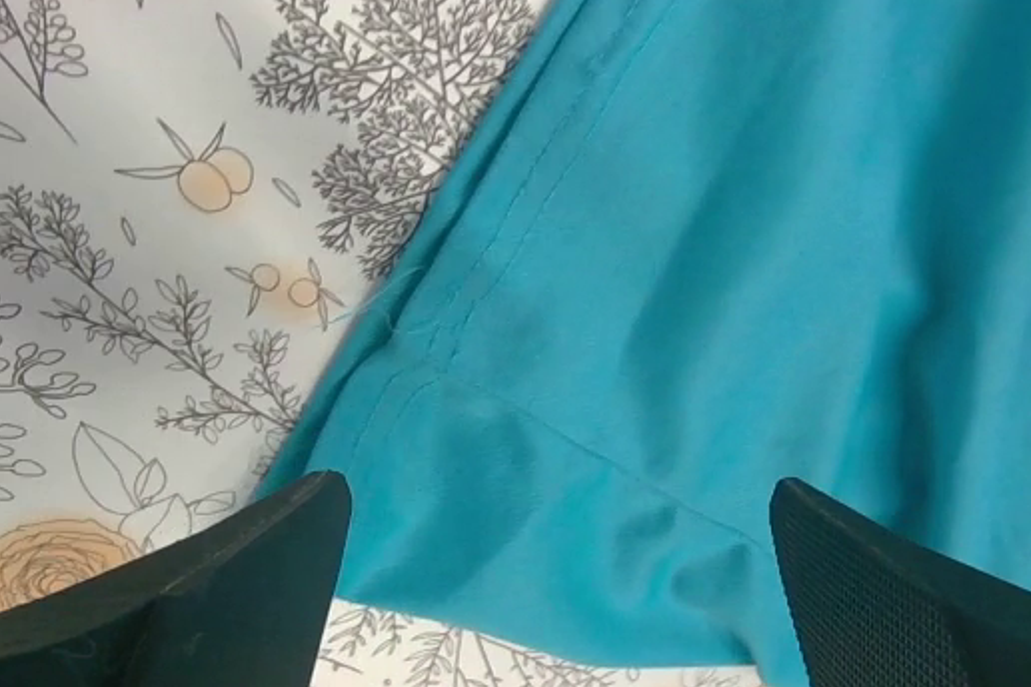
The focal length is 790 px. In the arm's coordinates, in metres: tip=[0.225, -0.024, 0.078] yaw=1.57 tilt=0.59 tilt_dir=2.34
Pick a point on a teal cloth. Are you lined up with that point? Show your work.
Teal cloth: pixel (830, 196)
Going straight down, the gripper lands at: (451, 365)
Error right in the image ≈ 0.105 m
Error up in the image ≈ 0.035 m
Image right, in the arm's axes = (cos(yaw), sin(yaw)) = (cos(1.57), sin(1.57)) = (0.001, 1.000)
Image up, in the arm's axes = (-sin(yaw), cos(yaw)) = (-1.000, 0.001)
Move = error right × image right + error up × image up = 0.105 × (0.001, 1.000) + 0.035 × (-1.000, 0.001) = (-0.035, 0.105) m
Target = tip + move = (0.225, -0.024) + (-0.035, 0.105) = (0.190, 0.081) m
Distance to move = √((-0.035)² + 0.105²) = 0.111 m
Lined up (within 0.02 m)? 0.111 ≥ 0.02, so no
